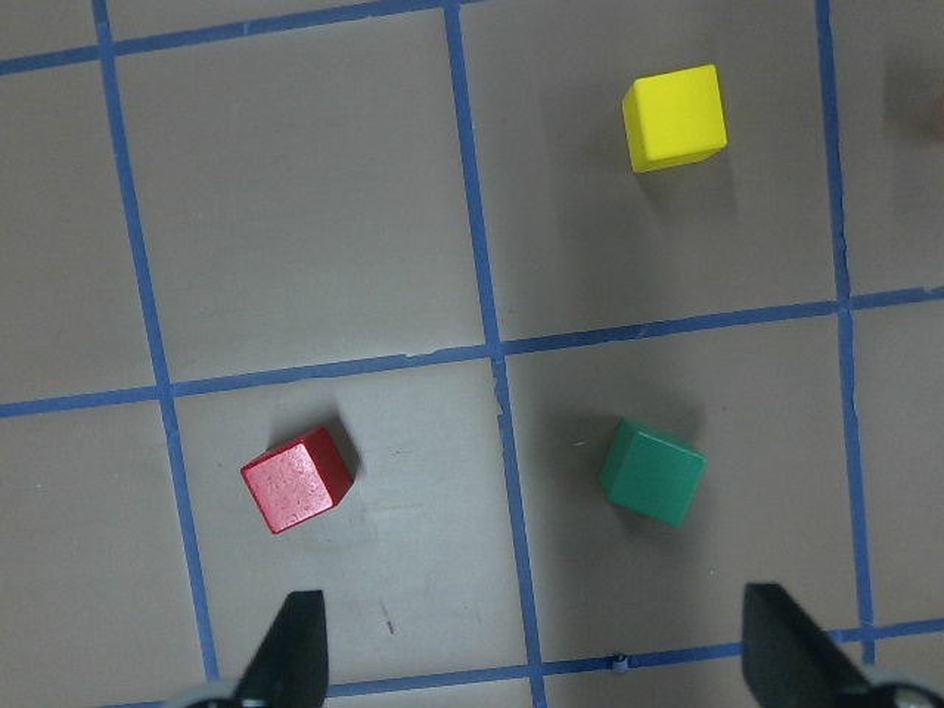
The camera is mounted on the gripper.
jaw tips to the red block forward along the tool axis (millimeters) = 279
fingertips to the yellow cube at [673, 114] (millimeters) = 345
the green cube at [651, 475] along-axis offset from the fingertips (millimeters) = 272
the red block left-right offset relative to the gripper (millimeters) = left 129
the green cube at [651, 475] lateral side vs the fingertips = right
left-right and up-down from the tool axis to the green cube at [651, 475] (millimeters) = right 97; down 49
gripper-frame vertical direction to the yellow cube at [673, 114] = up
